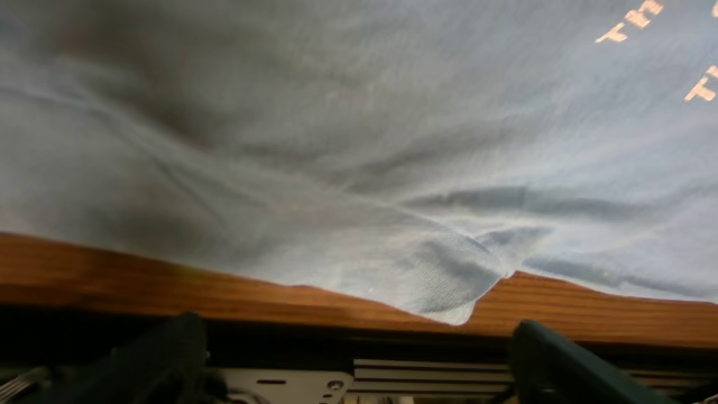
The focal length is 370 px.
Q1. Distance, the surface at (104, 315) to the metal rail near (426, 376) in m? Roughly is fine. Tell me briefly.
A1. About 0.19 m, straight-line.

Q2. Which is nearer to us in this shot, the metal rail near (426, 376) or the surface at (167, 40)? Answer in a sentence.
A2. The surface at (167, 40) sits closer.

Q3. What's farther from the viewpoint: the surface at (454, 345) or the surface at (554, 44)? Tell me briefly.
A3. Looks like the surface at (454, 345).

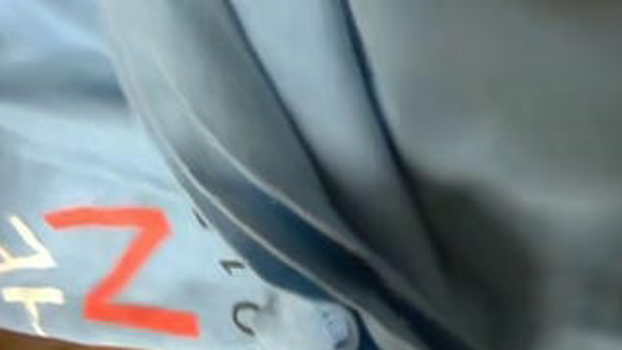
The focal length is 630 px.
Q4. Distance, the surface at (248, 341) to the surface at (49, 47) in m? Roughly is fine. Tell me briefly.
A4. About 0.10 m, straight-line.

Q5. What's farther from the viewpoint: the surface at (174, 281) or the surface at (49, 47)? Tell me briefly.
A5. Looks like the surface at (174, 281).

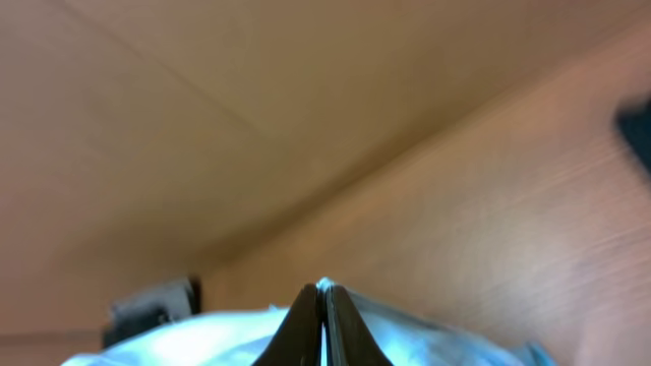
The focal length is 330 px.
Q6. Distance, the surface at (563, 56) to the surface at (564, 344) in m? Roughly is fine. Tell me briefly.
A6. About 0.39 m, straight-line.

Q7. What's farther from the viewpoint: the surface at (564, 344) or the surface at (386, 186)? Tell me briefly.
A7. Looks like the surface at (386, 186).

